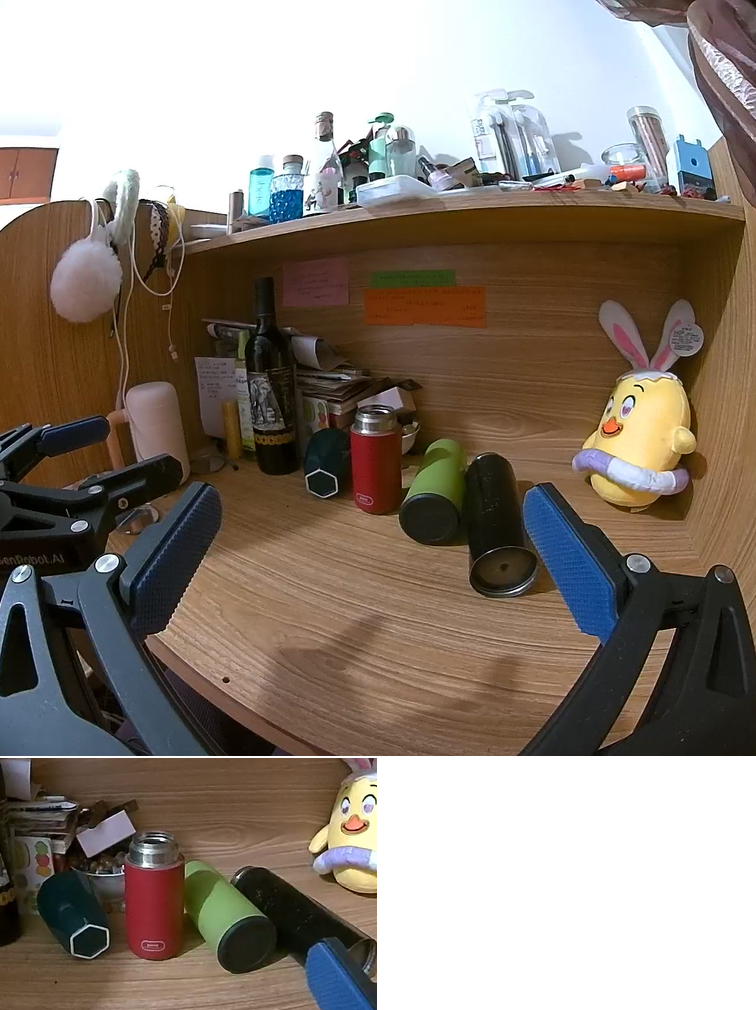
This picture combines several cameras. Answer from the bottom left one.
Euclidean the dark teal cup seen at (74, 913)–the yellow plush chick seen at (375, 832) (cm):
39.4
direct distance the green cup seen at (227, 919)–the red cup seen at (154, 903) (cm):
7.3
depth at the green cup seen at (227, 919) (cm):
36.9
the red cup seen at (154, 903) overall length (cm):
13.4
